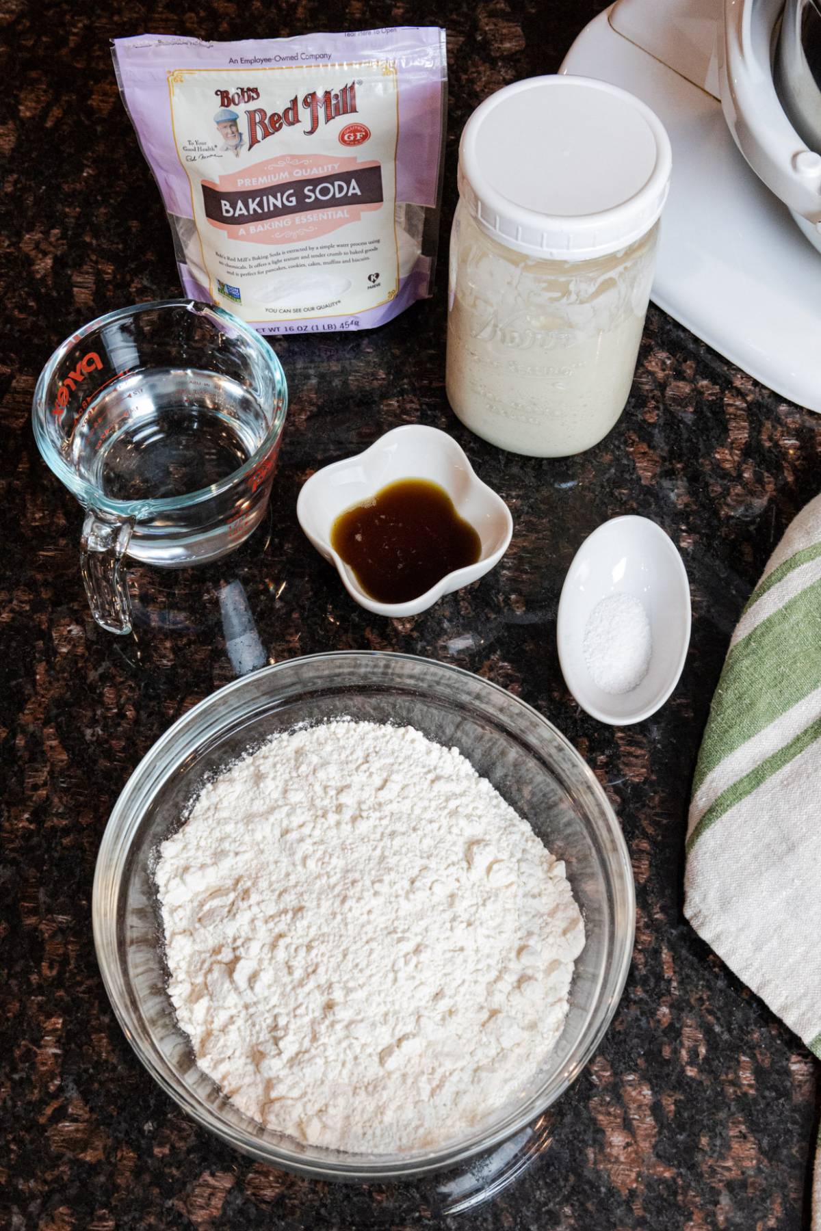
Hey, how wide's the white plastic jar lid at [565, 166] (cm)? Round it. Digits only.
9
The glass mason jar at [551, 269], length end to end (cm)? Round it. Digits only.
16
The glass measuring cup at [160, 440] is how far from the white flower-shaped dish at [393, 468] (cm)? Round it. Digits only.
12
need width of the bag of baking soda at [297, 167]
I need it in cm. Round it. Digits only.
16
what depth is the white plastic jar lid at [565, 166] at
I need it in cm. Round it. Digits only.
74
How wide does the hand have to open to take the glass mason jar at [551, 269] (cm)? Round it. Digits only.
9
